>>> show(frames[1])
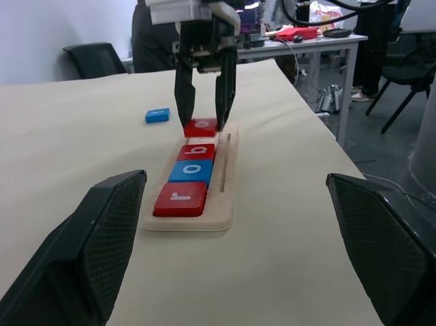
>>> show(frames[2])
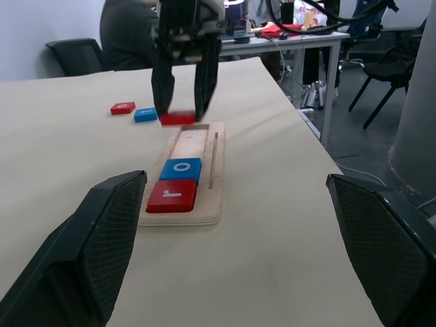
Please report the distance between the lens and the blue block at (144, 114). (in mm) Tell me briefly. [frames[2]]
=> Approximately 359 mm.
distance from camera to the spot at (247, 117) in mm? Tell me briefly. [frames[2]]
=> Approximately 344 mm.
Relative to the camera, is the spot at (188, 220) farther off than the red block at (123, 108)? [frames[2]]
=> No
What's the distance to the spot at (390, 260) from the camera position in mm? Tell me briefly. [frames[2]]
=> Roughly 66 mm from the viewpoint.
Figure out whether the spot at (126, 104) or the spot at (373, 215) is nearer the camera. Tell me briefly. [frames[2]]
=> The spot at (373, 215).
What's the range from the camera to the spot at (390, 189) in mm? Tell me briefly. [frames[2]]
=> 74 mm, roughly.
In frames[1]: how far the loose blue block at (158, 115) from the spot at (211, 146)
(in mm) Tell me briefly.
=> ~148 mm
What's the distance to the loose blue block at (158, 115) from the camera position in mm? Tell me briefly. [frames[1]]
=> Somewhere near 355 mm.
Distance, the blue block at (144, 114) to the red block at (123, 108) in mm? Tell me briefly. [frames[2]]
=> Somewhere around 66 mm.
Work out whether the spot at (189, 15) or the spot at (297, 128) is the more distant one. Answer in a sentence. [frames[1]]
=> I think the spot at (297, 128).
